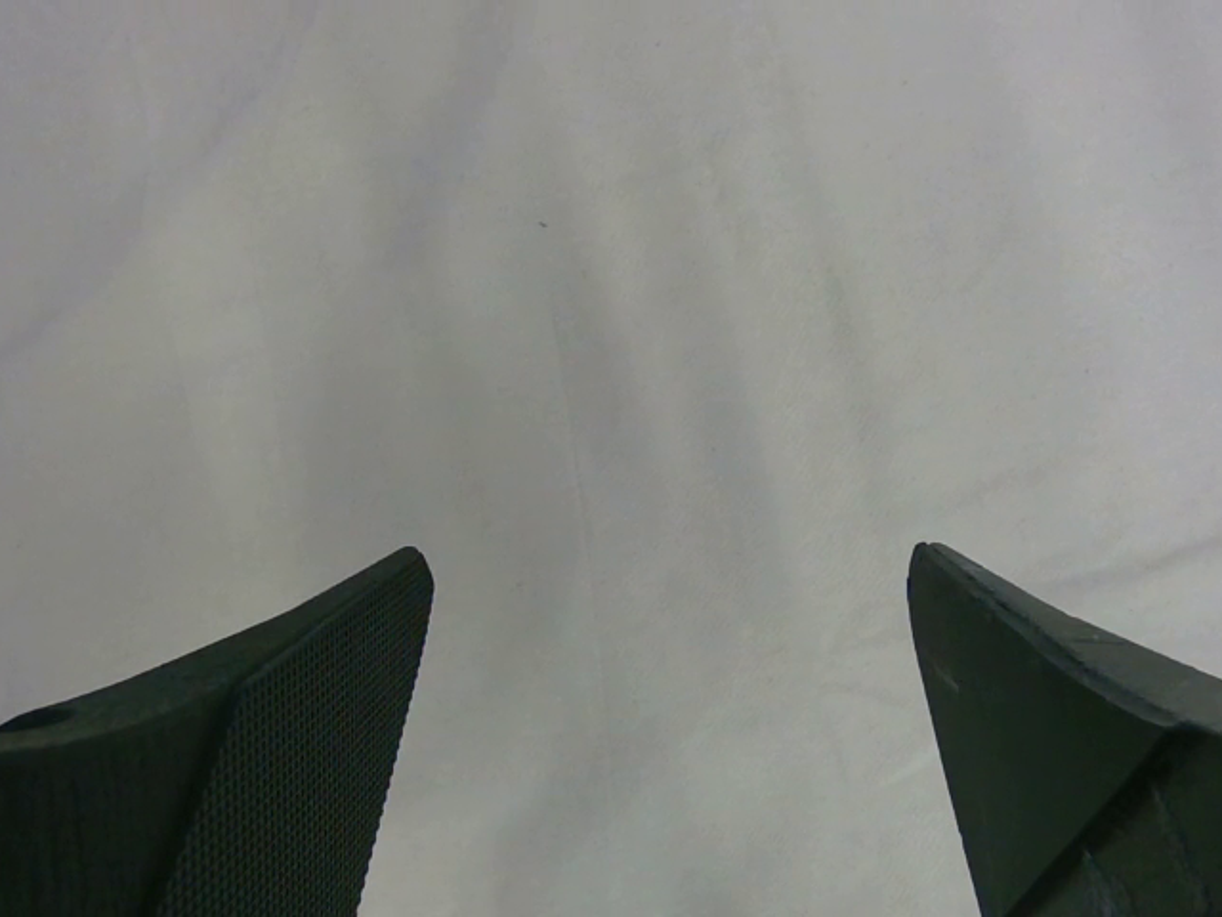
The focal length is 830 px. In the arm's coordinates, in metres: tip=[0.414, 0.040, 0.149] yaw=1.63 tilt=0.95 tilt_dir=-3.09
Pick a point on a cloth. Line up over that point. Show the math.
Cloth: at (657, 304)
Going straight down, the gripper lands at: (661, 548)
Error right in the picture ~ -0.002 m
Error up in the picture ~ 0.081 m
Picture right, in the arm's axes = (cos(yaw), sin(yaw)) = (cos(1.63), sin(1.63)) = (-0.059, 0.998)
Picture up, in the arm's axes = (-sin(yaw), cos(yaw)) = (-0.998, -0.059)
Move = error right * picture right + error up * picture up = -0.002 * (-0.059, 0.998) + 0.081 * (-0.998, -0.059) = (-0.081, -0.007) m
New position = tip + move = (0.414, 0.040) + (-0.081, -0.007) = (0.333, 0.033) m
Length of the move = sqrt((-0.081)**2 + (-0.007)**2) = 0.081 m
Lined up before the move (within 0.02 m)? 0.081 >= 0.02, so no
